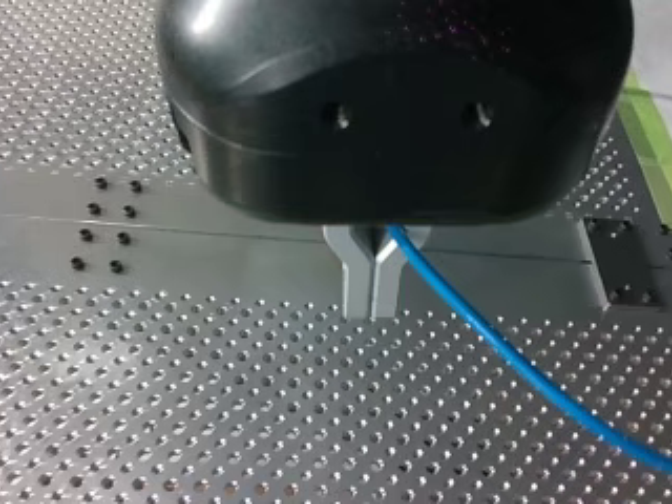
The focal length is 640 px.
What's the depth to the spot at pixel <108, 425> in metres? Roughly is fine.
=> 0.44 metres
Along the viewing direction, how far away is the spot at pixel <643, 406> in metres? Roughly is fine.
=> 0.50 metres
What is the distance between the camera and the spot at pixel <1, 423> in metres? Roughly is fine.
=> 0.43 metres
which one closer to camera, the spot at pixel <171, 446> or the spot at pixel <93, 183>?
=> the spot at pixel <171, 446>
